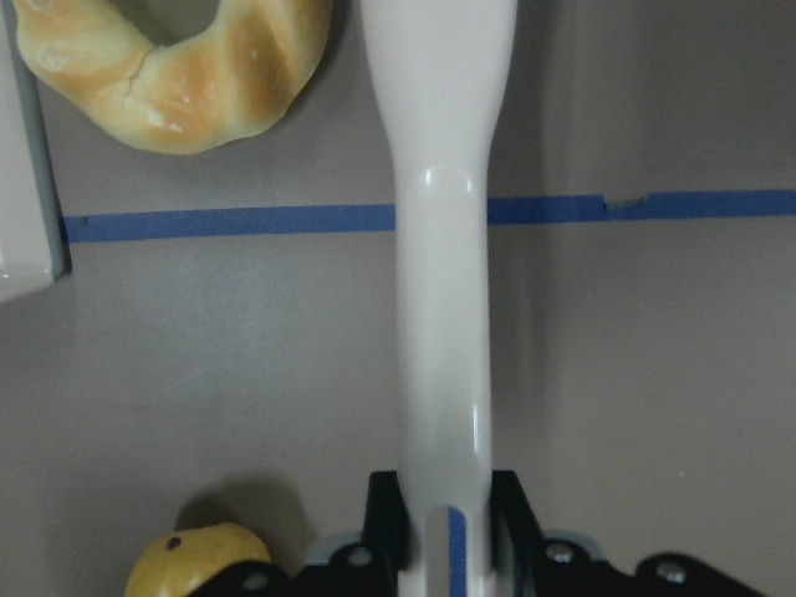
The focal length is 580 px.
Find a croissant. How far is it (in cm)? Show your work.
Pixel: (197, 93)
Edge pixels: (39, 77), (310, 77)
Apparent size = 310 - 39 = 271 px
True size ≈ 8.6 cm
Depth = focal length × true size / apparent size = 580 × 8.6 / 271 = 18.4 cm
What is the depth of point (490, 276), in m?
0.217
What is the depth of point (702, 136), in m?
0.205
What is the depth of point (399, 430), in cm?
14.4
